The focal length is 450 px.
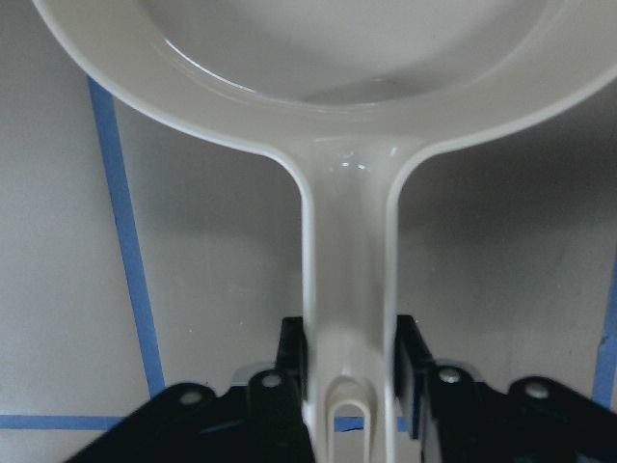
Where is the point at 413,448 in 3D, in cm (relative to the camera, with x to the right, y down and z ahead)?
(5.4, 12.1, 25.0)

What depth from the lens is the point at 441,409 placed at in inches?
3.77

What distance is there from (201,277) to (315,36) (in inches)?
4.89

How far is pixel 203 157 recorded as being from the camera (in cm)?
20.6

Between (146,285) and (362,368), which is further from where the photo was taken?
(146,285)

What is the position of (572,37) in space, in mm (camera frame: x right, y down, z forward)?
(97, -73, 170)

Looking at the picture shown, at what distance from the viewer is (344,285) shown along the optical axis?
0.16m

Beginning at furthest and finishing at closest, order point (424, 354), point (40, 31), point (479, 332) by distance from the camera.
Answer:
point (479, 332) → point (40, 31) → point (424, 354)

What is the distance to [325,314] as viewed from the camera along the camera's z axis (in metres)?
0.16

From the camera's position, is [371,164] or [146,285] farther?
[146,285]

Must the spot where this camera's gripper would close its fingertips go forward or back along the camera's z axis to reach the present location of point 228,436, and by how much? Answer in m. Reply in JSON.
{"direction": "back", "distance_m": 0.059}

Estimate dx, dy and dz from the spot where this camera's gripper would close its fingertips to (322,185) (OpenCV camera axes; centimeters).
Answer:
(-0.9, -5.5, 0.3)

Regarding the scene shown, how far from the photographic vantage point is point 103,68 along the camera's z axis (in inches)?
5.64

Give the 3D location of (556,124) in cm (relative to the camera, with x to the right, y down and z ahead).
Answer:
(10.4, -4.5, 19.4)

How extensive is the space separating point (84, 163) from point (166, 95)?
0.08m

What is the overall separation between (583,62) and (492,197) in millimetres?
67

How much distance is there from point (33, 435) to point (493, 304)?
0.881ft

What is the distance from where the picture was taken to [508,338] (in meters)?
0.23

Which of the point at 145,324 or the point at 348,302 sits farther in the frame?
the point at 145,324

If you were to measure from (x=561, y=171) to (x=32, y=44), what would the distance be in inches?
9.39

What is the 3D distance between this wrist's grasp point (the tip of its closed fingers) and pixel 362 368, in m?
0.01

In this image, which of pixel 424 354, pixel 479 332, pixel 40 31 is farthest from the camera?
pixel 479 332

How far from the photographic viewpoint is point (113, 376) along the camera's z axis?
246mm

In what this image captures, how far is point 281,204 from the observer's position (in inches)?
8.30

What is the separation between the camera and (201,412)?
10.1 centimetres

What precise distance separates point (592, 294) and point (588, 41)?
0.391 feet

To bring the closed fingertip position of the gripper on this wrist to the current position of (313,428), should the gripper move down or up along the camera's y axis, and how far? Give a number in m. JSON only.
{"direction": "down", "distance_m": 0.029}
